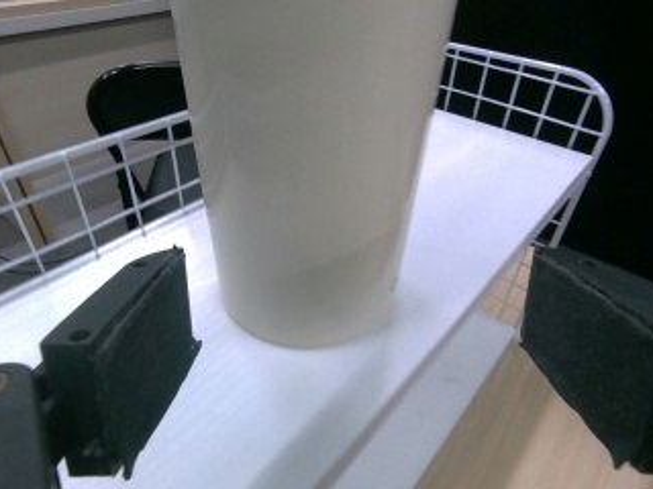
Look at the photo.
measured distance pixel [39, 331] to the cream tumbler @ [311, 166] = 13cm
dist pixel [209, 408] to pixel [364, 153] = 10cm
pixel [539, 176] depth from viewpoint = 29cm
